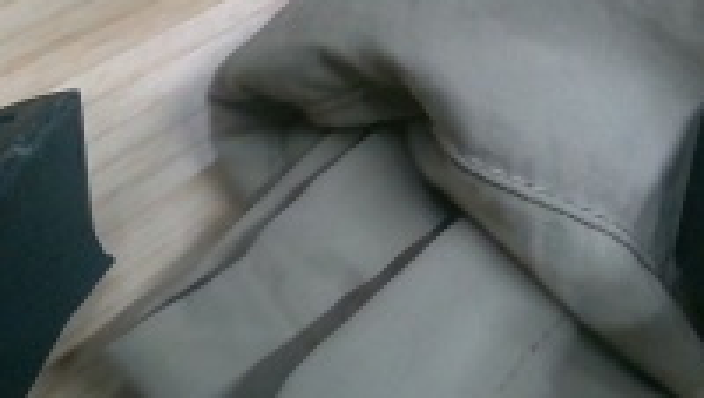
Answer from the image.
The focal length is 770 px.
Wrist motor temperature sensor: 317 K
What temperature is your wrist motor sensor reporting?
My wrist motor sensor is reporting 317 K.

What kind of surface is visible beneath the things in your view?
They are on a light surface with a wood-grain look.

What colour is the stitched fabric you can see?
The stitched fabric is a greyish beige.

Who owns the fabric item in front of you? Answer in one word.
Unknown

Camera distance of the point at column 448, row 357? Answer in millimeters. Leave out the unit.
89

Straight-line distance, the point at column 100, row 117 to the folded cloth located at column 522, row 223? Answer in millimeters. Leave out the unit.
61

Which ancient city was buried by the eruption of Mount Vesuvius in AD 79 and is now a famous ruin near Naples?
Pompeii was buried by that eruption of Mount Vesuvius.

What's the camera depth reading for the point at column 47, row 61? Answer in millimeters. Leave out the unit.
110

